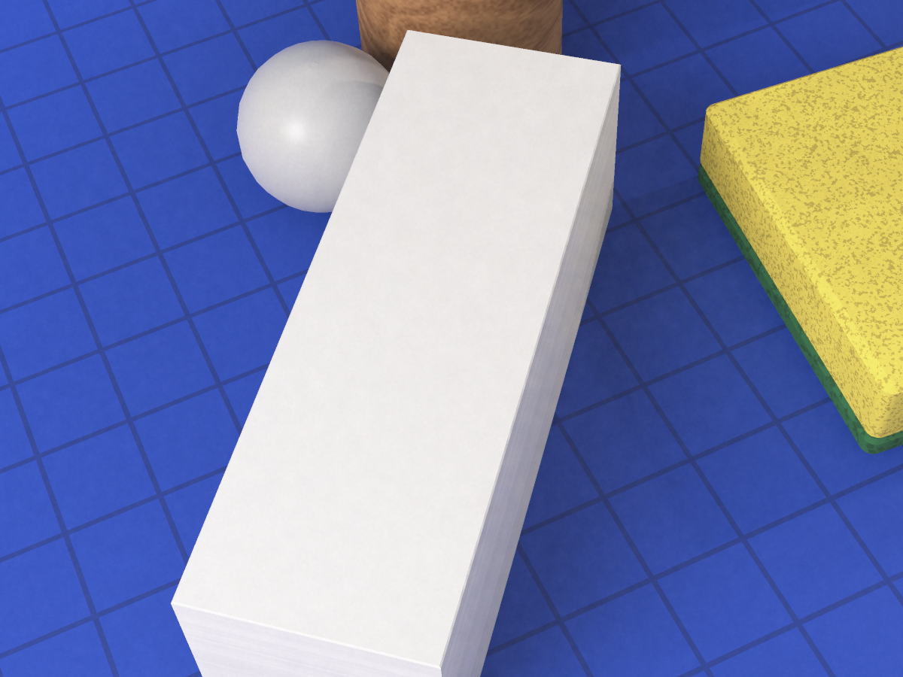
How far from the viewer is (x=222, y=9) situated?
1.478ft

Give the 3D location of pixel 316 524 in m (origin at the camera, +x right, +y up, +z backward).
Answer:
(-0.025, -0.035, -0.293)

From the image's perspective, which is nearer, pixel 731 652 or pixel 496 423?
pixel 496 423

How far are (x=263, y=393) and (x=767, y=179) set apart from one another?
0.14m

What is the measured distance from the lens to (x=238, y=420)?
369mm

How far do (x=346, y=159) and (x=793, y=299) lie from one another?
11.1 cm

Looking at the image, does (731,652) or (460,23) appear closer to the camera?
(731,652)

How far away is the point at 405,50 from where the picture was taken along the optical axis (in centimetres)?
36.4

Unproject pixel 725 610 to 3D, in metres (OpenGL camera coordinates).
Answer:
(0.059, -0.058, -0.335)

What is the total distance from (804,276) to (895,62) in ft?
0.23

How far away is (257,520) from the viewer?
0.964 feet

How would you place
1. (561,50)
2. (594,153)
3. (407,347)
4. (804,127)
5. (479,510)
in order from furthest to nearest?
1. (561,50)
2. (804,127)
3. (594,153)
4. (407,347)
5. (479,510)

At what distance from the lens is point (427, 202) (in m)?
0.34

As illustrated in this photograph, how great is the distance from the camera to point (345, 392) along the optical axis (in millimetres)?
310

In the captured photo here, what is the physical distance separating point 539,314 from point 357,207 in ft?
0.16

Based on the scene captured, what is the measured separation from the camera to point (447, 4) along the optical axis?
38.1 cm

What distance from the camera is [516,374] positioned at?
0.31 metres
